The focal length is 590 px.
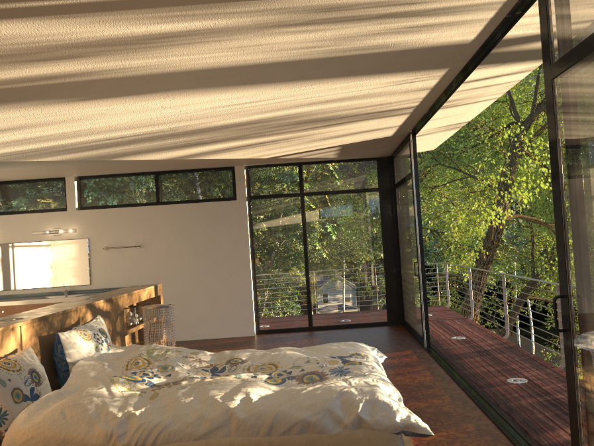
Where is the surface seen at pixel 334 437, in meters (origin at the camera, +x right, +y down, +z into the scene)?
(0.17, 0.95, 2.59)

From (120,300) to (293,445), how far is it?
9.23ft

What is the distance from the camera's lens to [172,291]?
28.2 ft

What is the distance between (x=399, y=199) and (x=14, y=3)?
6.45 m

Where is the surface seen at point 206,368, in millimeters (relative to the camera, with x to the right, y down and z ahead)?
(-550, 889, 3623)

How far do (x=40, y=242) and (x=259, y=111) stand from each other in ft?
18.9

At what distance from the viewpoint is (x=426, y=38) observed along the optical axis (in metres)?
3.26

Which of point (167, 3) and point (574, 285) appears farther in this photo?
point (574, 285)

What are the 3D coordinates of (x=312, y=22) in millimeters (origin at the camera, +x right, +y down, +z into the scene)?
(71, -910, 2668)

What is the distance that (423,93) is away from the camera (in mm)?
4724

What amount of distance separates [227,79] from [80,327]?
6.14ft

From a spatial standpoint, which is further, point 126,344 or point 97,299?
point 126,344

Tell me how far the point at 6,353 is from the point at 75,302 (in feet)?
4.37

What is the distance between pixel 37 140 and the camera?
3682 mm

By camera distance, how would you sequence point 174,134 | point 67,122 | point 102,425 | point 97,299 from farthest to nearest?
point 97,299 → point 174,134 → point 67,122 → point 102,425

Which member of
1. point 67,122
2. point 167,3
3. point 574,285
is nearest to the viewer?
point 167,3

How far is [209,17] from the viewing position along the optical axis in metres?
2.39

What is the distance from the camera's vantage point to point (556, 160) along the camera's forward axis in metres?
2.60

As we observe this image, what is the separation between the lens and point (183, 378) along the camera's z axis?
3.30 metres

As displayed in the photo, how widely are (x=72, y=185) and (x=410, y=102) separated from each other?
5.66 meters

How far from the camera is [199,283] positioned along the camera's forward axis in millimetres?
8583

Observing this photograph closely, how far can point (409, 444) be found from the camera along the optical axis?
2.91 metres

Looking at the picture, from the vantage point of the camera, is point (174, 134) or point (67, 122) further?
point (174, 134)
